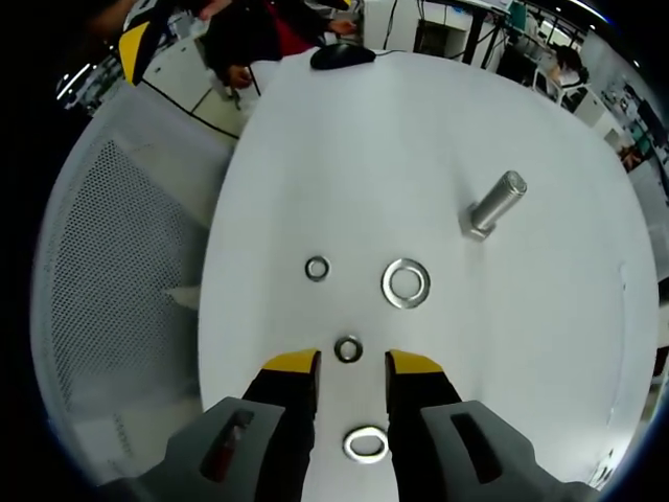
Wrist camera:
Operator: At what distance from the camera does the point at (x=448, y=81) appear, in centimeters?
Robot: Approximately 23.8 cm.
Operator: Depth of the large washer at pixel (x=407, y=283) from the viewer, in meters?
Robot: About 0.148 m.
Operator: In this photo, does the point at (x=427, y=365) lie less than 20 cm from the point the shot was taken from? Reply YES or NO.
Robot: YES
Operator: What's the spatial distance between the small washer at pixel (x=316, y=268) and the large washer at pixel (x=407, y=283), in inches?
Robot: That's roughly 2.5 in.
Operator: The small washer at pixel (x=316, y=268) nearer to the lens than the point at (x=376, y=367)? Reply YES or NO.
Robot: NO
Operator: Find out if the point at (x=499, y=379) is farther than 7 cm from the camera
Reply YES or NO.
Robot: YES
